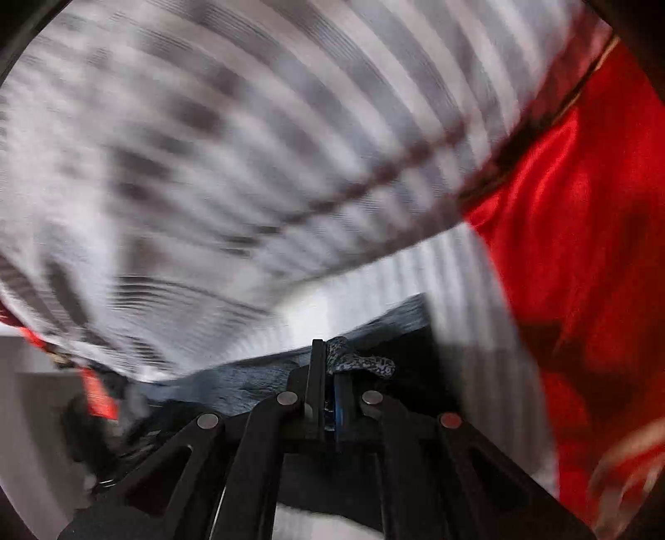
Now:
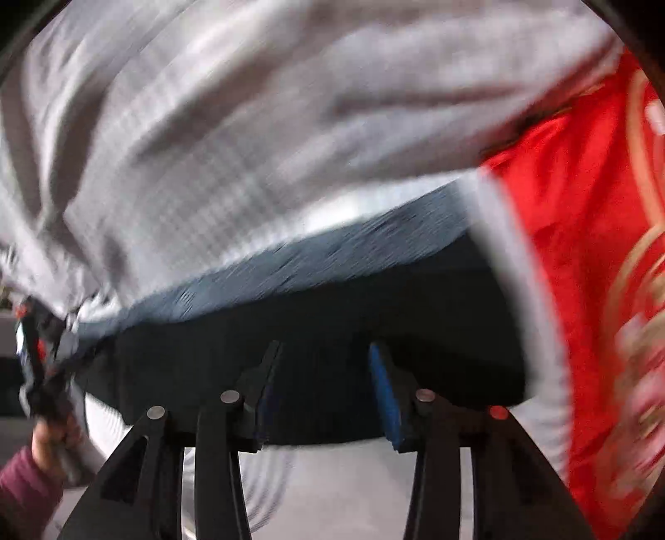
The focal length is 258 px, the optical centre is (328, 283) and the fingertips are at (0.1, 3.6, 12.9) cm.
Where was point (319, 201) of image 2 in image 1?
[290, 303]
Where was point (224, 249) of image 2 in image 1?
[227, 346]
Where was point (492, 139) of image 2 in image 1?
[472, 184]
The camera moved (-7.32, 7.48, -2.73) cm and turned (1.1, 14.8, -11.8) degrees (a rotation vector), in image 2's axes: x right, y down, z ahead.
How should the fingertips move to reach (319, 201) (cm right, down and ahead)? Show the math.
In image 1: (290, 303)
Lens distortion: small
Without the rotation = (290, 303) rotated by (-1.1, -14.8, 11.8) degrees = (214, 294)
Parallax in x = 214 - 319 = -105 px
Pixels from centre = 214 - 328 = -114 px
Depth = (focal length × move right - pixels from centre × move ahead) / parallax = (258 × (-7.32) - (-114) × (-2.73)) / (-105) = (-1888.56 - 311.22) / (-105) = -2199.78 / (-105) = 21.0 cm
Right of the camera ≈ -0.7 cm
Down from the camera ≈ -6.9 cm
From the fingertips = (right, down, depth) - fingertips = (-0.7, -6.9, 21.0) - (0.1, 3.6, 12.9) = (-0.8, -10.5, 8.1) cm
Between the fingers? no
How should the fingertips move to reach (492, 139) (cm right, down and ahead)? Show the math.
In image 1: (472, 184)
Lens distortion: too large to triangulate
Depth by eye ≈ 13.9 cm
Right of the camera ≈ 12.1 cm
Down from the camera ≈ -10.6 cm
From the fingertips = (right, down, depth) - fingertips = (12.1, -10.6, 13.9) - (0.1, 3.6, 12.9) = (12.0, -14.2, 1.0) cm
Between the fingers? no
